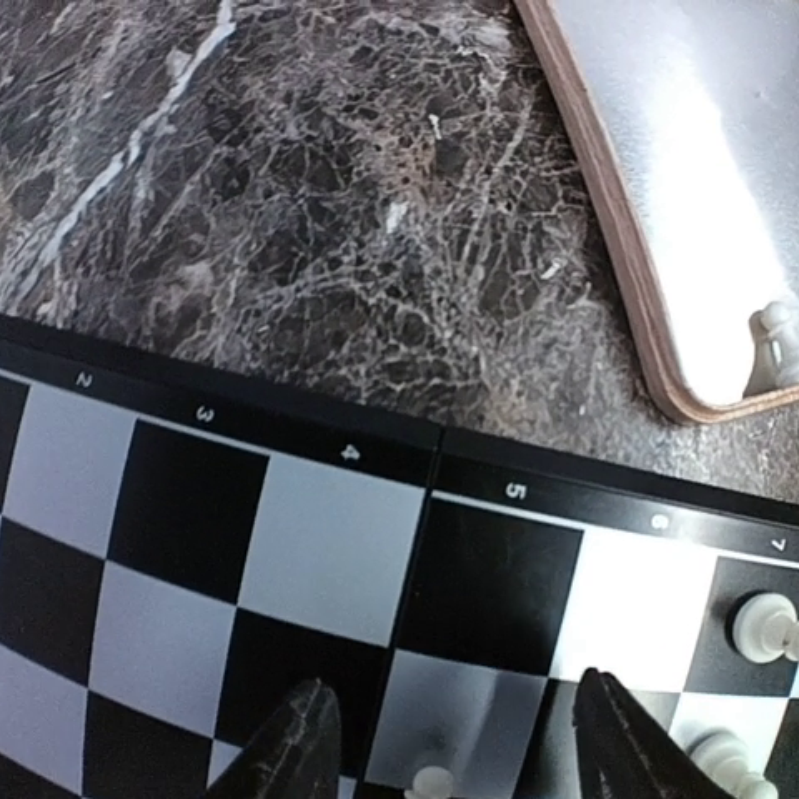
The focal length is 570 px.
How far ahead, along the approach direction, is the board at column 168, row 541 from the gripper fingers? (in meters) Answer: 0.022
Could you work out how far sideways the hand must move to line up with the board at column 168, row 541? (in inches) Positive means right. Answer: -2.3
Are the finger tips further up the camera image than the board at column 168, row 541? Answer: no
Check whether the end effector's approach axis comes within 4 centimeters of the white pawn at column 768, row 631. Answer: no
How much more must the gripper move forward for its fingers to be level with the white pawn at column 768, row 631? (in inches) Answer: 0.4
